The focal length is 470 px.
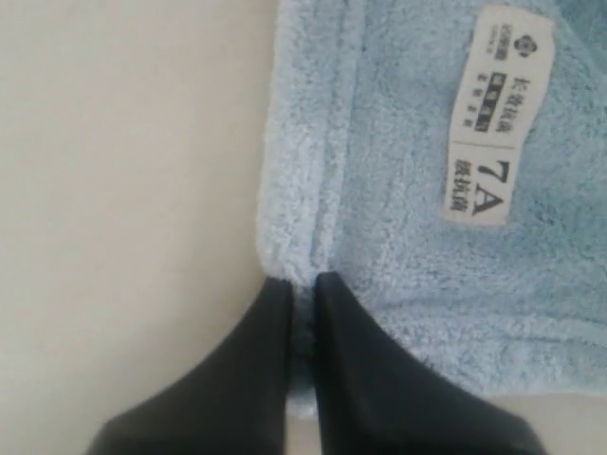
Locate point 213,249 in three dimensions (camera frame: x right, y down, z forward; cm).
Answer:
(-2.3, 1.1, 11.9)

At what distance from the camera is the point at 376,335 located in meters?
0.085

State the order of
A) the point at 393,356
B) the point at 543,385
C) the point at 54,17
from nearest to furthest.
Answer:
the point at 393,356 → the point at 54,17 → the point at 543,385

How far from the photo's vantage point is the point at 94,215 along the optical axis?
114 millimetres

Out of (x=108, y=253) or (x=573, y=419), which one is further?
(x=573, y=419)

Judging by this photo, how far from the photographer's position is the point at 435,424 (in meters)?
0.055

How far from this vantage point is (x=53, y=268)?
113 millimetres

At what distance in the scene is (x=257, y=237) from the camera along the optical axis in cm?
12.0

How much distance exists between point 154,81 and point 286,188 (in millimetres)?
41

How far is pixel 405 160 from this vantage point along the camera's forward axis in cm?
12.4

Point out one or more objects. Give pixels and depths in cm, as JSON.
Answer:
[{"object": "small white label", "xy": [495, 114], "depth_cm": 12.7}]

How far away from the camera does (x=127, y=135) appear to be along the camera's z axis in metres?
0.114

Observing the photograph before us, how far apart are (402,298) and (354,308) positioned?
0.034m

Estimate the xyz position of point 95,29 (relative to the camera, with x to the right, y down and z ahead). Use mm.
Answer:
(-49, -41, 111)

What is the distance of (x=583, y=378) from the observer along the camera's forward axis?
0.435 ft

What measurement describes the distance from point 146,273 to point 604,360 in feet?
0.423

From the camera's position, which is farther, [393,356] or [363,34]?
[363,34]

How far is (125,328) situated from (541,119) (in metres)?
0.122
